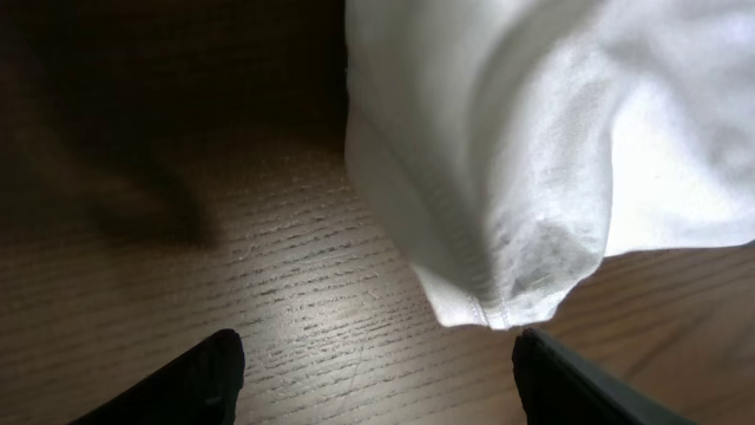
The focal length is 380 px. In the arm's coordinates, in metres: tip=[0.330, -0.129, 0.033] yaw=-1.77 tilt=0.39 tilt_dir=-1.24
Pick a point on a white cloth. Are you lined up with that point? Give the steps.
White cloth: pixel (551, 131)
Going straight down, the gripper lands at: (336, 276)
Gap right in the image ≈ 0.054 m
Gap up in the image ≈ 0.052 m
Image right, in the arm's axes = (cos(yaw), sin(yaw)) = (cos(-1.77), sin(-1.77)) = (-0.198, -0.980)
Image up, in the arm's axes = (-sin(yaw), cos(yaw)) = (0.980, -0.198)
Move = gap right · image right + gap up · image up = 0.054 · (-0.198, -0.980) + 0.052 · (0.980, -0.198) = (0.040, -0.063) m
Goal = tip + move = (0.330, -0.129) + (0.040, -0.063) = (0.370, -0.192) m
Length of the move = √(0.040² + (-0.063)²) = 0.075 m
Lined up (within 0.02 m)? 0.075 ≥ 0.02, so no
